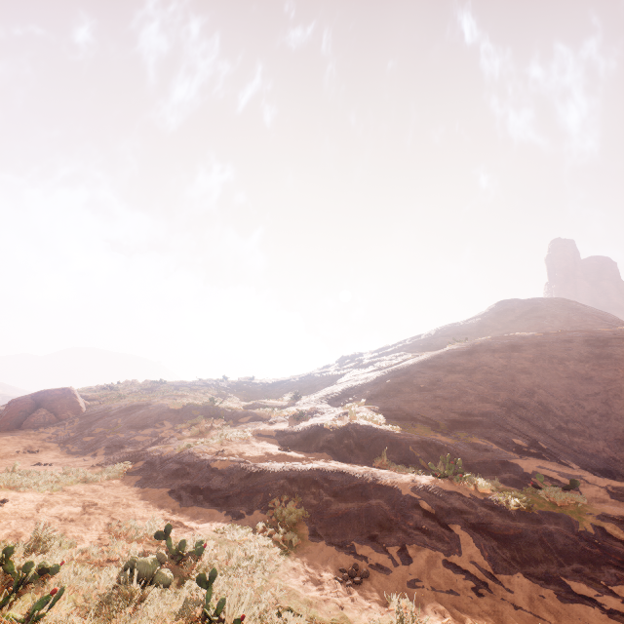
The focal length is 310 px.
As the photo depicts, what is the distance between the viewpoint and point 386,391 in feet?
49.5

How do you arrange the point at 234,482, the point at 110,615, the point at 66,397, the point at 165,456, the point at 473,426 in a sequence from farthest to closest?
the point at 66,397, the point at 473,426, the point at 165,456, the point at 234,482, the point at 110,615

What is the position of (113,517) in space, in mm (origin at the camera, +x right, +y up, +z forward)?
(-4079, -4219, 6414)

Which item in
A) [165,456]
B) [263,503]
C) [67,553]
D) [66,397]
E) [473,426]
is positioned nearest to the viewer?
[67,553]

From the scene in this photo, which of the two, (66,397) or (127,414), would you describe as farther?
(66,397)

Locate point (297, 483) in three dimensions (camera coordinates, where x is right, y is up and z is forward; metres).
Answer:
(-0.33, -4.03, 7.34)

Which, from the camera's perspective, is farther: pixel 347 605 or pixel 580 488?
pixel 580 488

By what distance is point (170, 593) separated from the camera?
3760 mm

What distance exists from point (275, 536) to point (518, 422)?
9.99 m

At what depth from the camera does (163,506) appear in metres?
7.32

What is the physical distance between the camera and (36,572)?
3678 millimetres

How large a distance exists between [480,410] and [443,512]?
745 centimetres

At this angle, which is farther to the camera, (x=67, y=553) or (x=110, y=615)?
(x=67, y=553)

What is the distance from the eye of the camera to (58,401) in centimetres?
1852

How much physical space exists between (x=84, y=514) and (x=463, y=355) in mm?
16263

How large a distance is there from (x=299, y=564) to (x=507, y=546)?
3.40m

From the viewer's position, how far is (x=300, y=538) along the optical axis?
222 inches

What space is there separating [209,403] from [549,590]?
16141 millimetres

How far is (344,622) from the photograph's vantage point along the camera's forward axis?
3.74m

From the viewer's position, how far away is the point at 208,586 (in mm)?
3627

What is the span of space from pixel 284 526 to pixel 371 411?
23.8 ft

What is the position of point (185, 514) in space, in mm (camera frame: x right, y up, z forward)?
(-2789, -4468, 6891)

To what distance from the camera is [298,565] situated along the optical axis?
4801 mm
